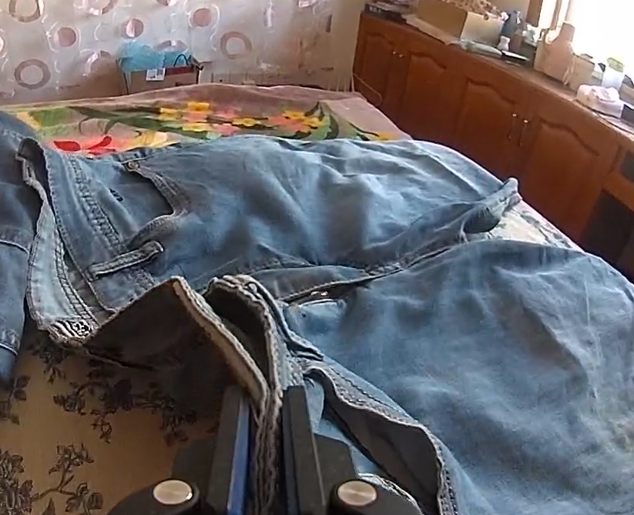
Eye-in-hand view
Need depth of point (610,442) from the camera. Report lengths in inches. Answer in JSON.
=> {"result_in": 8.9}
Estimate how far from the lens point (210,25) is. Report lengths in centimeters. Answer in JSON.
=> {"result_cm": 182.7}
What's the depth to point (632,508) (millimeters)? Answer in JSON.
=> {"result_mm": 186}
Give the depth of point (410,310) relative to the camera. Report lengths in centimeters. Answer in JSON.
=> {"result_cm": 28.4}
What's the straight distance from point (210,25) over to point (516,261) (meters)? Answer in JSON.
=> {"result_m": 1.879}
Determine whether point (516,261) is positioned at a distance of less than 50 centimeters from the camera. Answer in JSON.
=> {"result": true}
